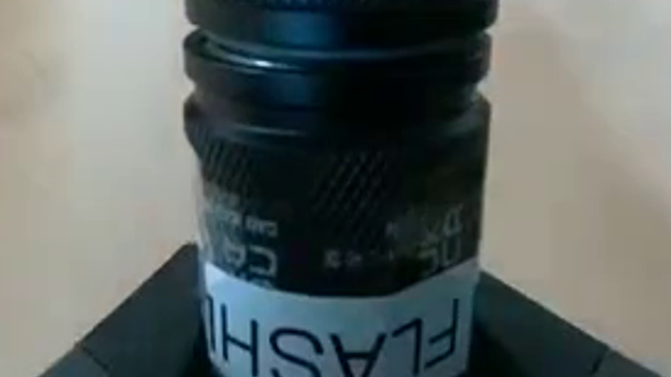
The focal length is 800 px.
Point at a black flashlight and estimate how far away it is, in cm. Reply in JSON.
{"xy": [346, 111], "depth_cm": 6.3}
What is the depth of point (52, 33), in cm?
23.2
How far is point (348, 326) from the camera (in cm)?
6.7
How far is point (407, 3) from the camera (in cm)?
6.0
